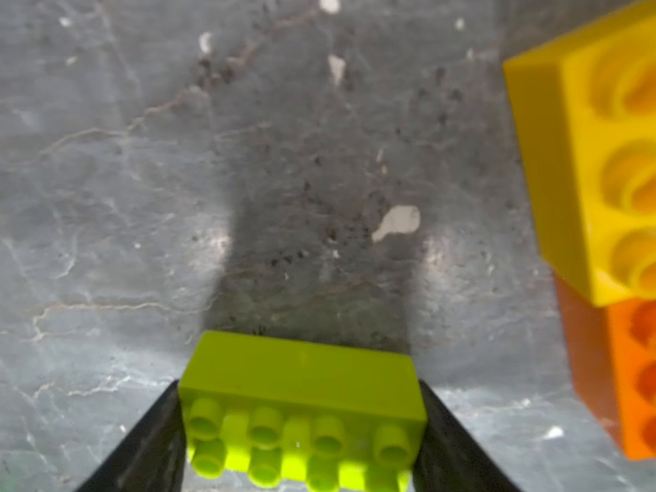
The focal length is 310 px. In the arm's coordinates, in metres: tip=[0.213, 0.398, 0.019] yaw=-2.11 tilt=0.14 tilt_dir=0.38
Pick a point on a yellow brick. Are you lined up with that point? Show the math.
Yellow brick: at (644, 139)
Where the gripper would land: (304, 395)
Offset right in the picture ~ 0.057 m
Offset up in the picture ~ 0.074 m
Picture right, in the arm's axes = (cos(yaw), sin(yaw)) = (cos(-2.11), sin(-2.11)) = (-0.513, -0.858)
Picture up, in the arm's axes = (-sin(yaw), cos(yaw)) = (0.858, -0.513)
Move = offset right * picture right + offset up * picture up = 0.057 * (-0.513, -0.858) + 0.074 * (0.858, -0.513) = (0.034, -0.087) m
New position = tip + move = (0.213, 0.398) + (0.034, -0.087) = (0.247, 0.311) m
Length of the move = sqrt(0.034**2 + (-0.087)**2) = 0.093 m
Lined up (within 0.02 m)? 0.093 >= 0.02, so no
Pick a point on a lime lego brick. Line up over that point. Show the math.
Lime lego brick: at (301, 401)
Where the gripper would land: (304, 395)
Offset right in the picture ~ 0.000 m
Offset up in the picture ~ 0.012 m
Picture right, in the arm's axes = (cos(yaw), sin(yaw)) = (cos(-2.11), sin(-2.11)) = (-0.513, -0.858)
Picture up, in the arm's axes = (-sin(yaw), cos(yaw)) = (0.858, -0.513)
Move = offset right * picture right + offset up * picture up = 0.000 * (-0.513, -0.858) + 0.012 * (0.858, -0.513) = (0.010, -0.006) m
New position = tip + move = (0.213, 0.398) + (0.010, -0.006) = (0.223, 0.392) m
Length of the move = sqrt(0.010**2 + (-0.006)**2) = 0.012 m
Lined up to begin with (within 0.02 m)? 0.012 < 0.02, so yes
